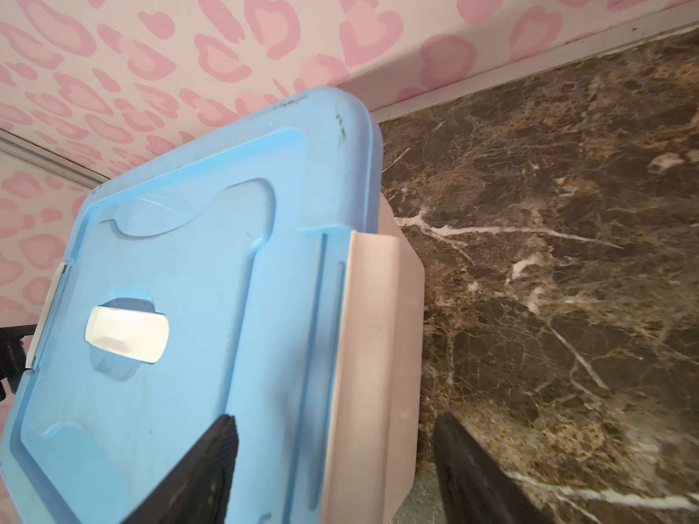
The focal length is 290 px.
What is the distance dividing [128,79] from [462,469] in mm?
532

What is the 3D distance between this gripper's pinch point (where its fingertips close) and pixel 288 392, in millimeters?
19

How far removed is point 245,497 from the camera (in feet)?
0.330

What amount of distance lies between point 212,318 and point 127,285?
10.0 cm

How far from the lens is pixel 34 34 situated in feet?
1.099

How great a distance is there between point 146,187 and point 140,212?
0.018 metres

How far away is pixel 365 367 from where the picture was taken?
0.098m

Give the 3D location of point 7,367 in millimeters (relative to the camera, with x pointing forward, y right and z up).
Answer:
(274, -346, -99)

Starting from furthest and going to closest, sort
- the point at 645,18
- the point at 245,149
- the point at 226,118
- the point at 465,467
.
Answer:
the point at 226,118 → the point at 645,18 → the point at 245,149 → the point at 465,467

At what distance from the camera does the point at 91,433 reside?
164 mm

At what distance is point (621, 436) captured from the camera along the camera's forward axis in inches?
7.46

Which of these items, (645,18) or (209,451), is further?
(645,18)

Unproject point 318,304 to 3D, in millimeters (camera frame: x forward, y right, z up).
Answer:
(107, -12, -15)

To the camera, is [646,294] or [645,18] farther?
[645,18]

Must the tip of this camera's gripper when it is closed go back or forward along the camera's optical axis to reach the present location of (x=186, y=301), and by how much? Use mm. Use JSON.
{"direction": "forward", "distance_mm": 55}

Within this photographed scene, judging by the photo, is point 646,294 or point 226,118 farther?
point 226,118

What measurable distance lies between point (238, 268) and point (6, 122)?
0.737m

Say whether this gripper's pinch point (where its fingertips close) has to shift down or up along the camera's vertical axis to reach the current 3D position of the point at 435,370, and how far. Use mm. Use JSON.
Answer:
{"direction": "down", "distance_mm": 35}

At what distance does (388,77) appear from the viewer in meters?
0.339

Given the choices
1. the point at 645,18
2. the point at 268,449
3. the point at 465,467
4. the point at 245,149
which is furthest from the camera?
the point at 645,18

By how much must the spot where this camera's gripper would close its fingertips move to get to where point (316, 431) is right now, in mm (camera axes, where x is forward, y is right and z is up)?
(0, -4, 0)

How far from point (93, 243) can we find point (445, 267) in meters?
0.309

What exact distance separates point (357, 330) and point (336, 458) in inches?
1.45

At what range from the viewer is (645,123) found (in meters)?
0.226

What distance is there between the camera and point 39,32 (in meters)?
0.333

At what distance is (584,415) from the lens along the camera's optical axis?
0.200 m

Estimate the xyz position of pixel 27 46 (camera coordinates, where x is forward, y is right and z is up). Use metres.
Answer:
(0.350, -0.411, 0.258)
